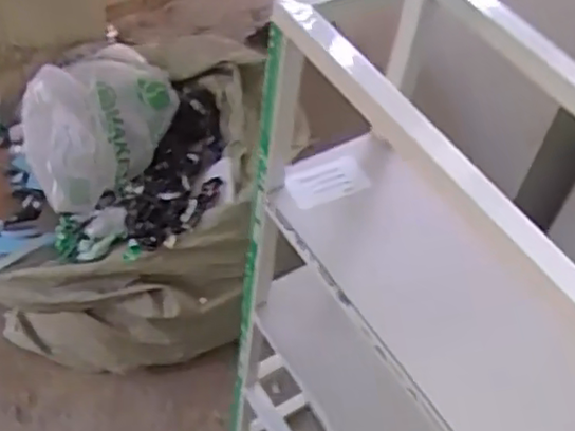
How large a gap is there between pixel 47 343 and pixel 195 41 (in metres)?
0.800

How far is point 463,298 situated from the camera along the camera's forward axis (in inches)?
33.23

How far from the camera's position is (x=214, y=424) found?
154.4 centimetres

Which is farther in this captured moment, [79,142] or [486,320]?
[79,142]

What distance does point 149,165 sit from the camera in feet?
5.007

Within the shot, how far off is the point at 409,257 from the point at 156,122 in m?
0.820

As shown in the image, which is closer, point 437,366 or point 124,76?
point 437,366

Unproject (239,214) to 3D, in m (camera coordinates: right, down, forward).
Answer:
(-0.093, -0.001, 1.394)

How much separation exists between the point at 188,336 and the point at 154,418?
0.235 metres

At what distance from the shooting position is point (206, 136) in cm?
155.3

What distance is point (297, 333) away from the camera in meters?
1.080

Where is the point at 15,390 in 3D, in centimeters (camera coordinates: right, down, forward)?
(-58.5, 37.6, 156.0)

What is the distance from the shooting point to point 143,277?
4.578 feet

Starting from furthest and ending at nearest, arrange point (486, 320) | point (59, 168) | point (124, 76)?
point (124, 76)
point (59, 168)
point (486, 320)

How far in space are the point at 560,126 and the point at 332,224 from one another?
778mm

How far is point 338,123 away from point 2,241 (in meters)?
0.732

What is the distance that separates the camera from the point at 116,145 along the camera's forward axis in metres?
1.450

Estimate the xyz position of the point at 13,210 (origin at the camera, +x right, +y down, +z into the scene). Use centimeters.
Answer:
(-58.3, -1.0, 153.9)

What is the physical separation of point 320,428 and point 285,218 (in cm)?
79.9

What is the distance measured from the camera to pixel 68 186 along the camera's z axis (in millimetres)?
1403

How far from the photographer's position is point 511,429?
91.1 centimetres

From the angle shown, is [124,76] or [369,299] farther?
[124,76]

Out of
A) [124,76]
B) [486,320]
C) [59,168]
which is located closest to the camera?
[486,320]
